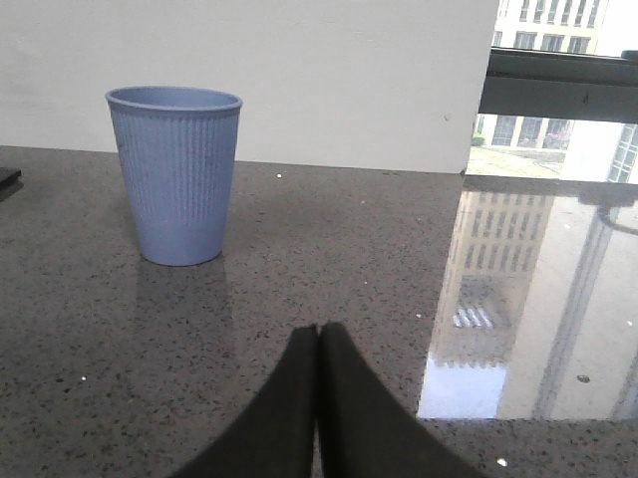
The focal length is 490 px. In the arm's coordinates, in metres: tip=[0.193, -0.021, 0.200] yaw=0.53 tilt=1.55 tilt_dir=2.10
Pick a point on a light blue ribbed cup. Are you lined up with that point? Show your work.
Light blue ribbed cup: pixel (175, 133)
Where the gripper would land if it went straight down: below the picture
Offset right in the picture ≈ -0.084 m
Offset up in the picture ≈ 0.186 m
Picture right, in the arm's axes = (cos(yaw), sin(yaw)) = (cos(0.53), sin(0.53)) = (0.863, 0.506)
Picture up, in the arm's axes = (-sin(yaw), cos(yaw)) = (-0.506, 0.863)
Move = offset right × picture right + offset up × picture up = -0.084 × (0.863, 0.506) + 0.186 × (-0.506, 0.863) = (-0.167, 0.118) m
Target = tip + move = (0.193, -0.021) + (-0.167, 0.118) = (0.026, 0.097) m
Length of the move = √((-0.167)² + 0.118²) = 0.204 m
Lined up (within 0.02 m)? 0.204 ≥ 0.02, so no
